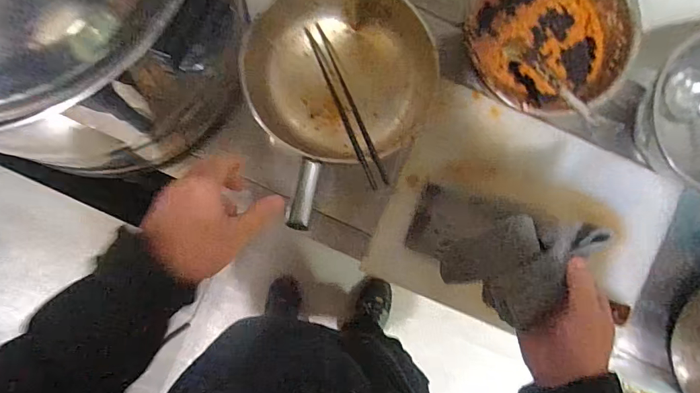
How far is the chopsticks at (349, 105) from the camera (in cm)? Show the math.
Edge pixels: (311, 25), (380, 183)
True size ≈ 22.5 cm
Size in the image = √((380 − 311)² + (183 − 25)²) = 172 px
Focal length ≈ 430 px
Depth = focal length × true size ÷ size in the image = 430 × 22.5 ÷ 172 = 56.2 cm
